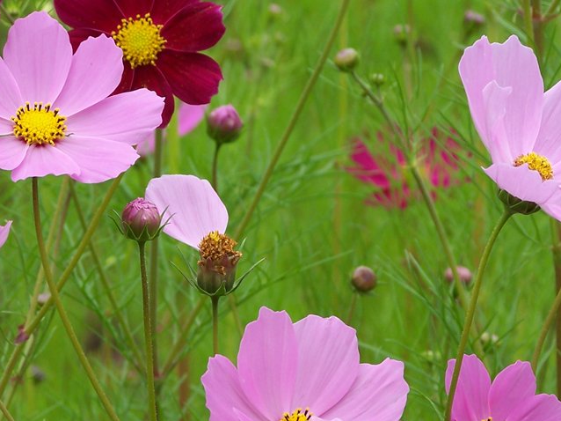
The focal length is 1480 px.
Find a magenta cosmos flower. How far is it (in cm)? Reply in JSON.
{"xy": [45, 103], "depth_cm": 48.5}
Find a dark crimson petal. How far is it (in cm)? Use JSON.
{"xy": [190, 75], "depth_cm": 52.1}
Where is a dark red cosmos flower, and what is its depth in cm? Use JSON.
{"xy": [397, 169], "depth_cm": 83.1}
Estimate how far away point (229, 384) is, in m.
0.442
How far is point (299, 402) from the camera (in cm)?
46.4
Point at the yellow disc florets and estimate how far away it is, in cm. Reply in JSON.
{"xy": [139, 40], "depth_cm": 51.5}
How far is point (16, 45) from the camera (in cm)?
47.7
